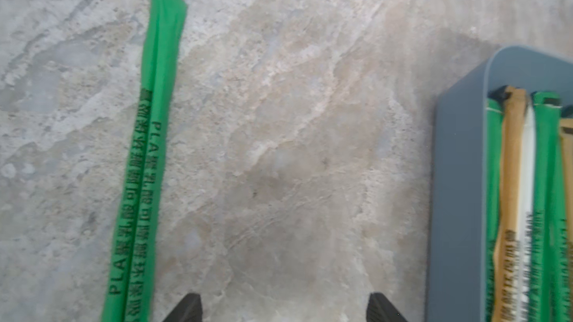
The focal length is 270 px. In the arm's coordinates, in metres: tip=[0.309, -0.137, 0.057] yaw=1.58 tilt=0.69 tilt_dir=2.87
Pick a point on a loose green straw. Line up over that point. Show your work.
Loose green straw: at (144, 156)
Where the gripper would land: (269, 273)
Offset right in the picture ≈ -0.062 m
Offset up in the picture ≈ 0.055 m
Picture right, in the arm's axes = (cos(yaw), sin(yaw)) = (cos(1.58), sin(1.58)) = (-0.009, 1.000)
Picture up, in the arm's axes = (-sin(yaw), cos(yaw)) = (-1.000, -0.009)
Move = offset right × picture right + offset up × picture up = -0.062 × (-0.009, 1.000) + 0.055 × (-1.000, -0.009) = (-0.054, -0.062) m
New position = tip + move = (0.309, -0.137) + (-0.054, -0.062) = (0.255, -0.199) m
Length of the move = √((-0.054)² + (-0.062)²) = 0.082 m
Lined up before moving (within 0.02 m)? 0.082 ≥ 0.02, so no
